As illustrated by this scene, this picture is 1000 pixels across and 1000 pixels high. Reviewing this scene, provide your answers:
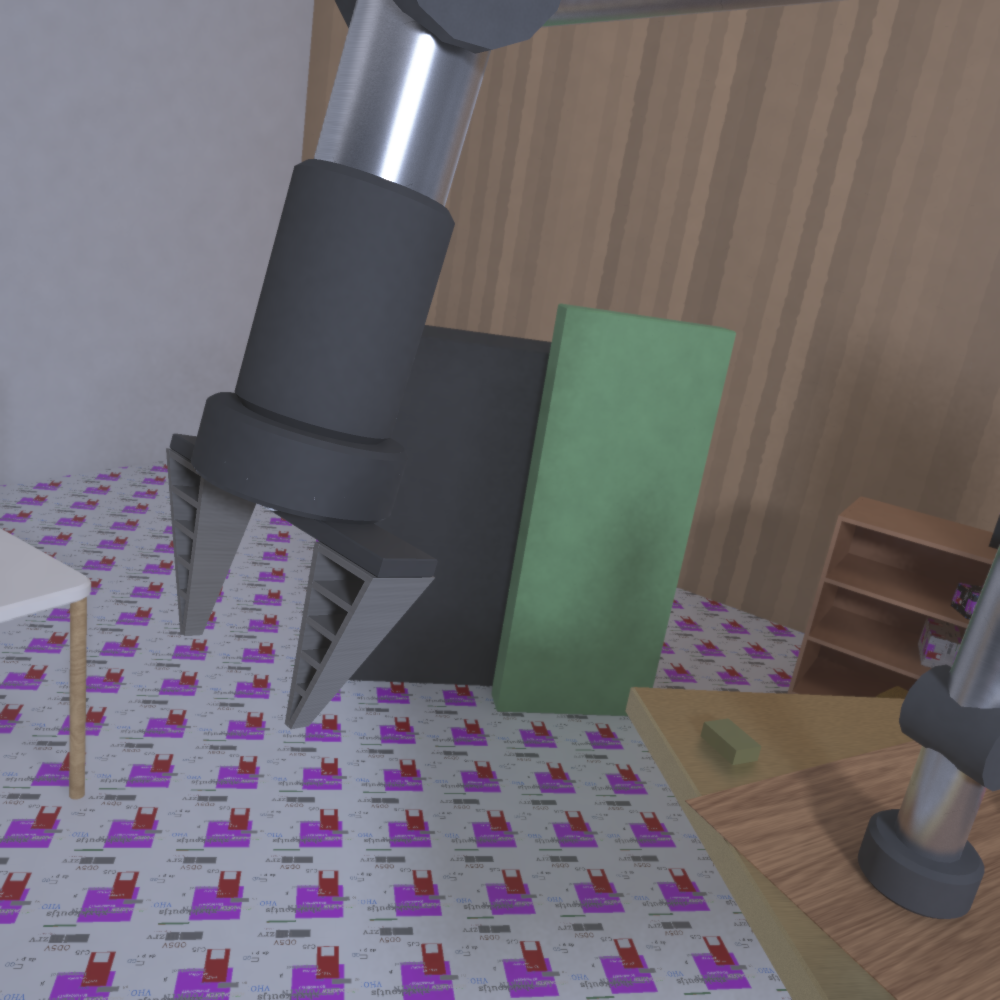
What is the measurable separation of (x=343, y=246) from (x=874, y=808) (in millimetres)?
619

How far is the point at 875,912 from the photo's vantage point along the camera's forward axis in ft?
1.807

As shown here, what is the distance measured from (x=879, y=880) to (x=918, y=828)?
0.044m

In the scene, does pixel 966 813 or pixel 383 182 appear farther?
pixel 966 813

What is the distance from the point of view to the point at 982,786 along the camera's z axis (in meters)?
0.540

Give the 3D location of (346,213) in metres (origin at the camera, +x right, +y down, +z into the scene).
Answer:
(-0.044, -0.083, 0.246)

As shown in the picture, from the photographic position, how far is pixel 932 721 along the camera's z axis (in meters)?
0.541

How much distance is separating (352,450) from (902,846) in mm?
500

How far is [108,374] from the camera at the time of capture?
11.232 feet

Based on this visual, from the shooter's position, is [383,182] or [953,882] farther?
[953,882]

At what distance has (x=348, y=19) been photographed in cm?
27.5

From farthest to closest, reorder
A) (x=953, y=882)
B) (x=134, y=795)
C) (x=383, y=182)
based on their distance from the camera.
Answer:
(x=134, y=795), (x=953, y=882), (x=383, y=182)

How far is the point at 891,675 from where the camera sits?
205.7cm

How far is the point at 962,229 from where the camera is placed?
8.403 ft

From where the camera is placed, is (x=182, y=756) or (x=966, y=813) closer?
(x=966, y=813)

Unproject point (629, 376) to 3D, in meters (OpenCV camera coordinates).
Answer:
(0.302, -0.288, 1.985)

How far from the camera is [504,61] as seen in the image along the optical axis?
3284 mm

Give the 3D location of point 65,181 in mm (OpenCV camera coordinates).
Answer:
(-1563, -1145, 3064)

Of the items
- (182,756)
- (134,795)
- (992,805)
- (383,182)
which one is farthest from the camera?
(182,756)

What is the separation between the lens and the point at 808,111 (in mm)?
2735

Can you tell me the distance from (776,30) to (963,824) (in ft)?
9.368

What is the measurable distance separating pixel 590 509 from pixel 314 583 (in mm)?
1838

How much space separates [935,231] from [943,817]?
2.521 metres
